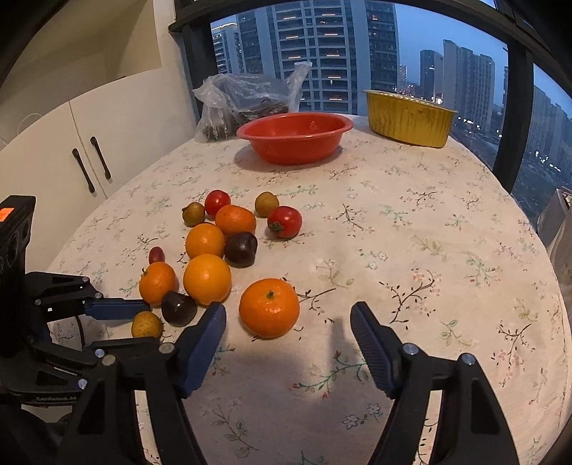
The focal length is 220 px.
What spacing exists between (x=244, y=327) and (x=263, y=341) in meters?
0.018

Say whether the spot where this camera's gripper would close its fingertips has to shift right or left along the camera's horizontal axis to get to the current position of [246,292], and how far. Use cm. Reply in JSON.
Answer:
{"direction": "left", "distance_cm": 2.7}

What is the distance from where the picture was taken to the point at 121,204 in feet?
1.060

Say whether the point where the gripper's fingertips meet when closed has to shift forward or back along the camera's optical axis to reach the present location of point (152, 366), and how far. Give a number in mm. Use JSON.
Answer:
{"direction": "back", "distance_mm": 71}

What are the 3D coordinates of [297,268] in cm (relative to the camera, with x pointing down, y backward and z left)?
(1.6, -18.0, -0.9)

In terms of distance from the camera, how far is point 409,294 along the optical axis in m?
0.147

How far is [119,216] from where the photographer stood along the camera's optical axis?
0.291m

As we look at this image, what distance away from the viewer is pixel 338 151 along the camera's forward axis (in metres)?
0.356

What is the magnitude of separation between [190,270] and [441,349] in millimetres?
193

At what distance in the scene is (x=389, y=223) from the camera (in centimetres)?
20.7

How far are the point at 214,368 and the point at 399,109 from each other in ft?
1.649

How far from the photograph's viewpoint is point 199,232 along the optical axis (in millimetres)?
180

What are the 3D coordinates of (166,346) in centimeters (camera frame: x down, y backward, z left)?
(3.8, -7.1, 4.8)

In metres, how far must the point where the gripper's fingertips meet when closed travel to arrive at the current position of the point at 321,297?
0.039

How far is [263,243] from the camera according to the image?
208 mm

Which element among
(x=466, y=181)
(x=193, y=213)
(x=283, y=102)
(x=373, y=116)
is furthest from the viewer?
(x=283, y=102)

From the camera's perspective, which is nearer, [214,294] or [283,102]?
[214,294]

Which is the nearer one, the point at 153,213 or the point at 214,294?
the point at 214,294

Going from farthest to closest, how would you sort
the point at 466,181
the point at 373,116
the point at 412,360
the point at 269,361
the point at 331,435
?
the point at 373,116 → the point at 466,181 → the point at 269,361 → the point at 331,435 → the point at 412,360

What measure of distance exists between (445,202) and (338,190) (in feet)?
0.483

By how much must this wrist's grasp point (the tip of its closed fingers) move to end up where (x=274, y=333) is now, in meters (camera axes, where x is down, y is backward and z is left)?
(0.016, 0.000, 0.009)

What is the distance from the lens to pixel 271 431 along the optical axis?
0.096 metres

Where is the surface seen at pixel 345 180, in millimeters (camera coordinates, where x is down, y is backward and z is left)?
(-93, -278, -79)

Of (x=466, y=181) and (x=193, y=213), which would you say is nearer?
(x=193, y=213)

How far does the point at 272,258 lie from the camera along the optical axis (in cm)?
19.2

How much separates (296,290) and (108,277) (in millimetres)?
225

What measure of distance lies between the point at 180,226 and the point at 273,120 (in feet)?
0.965
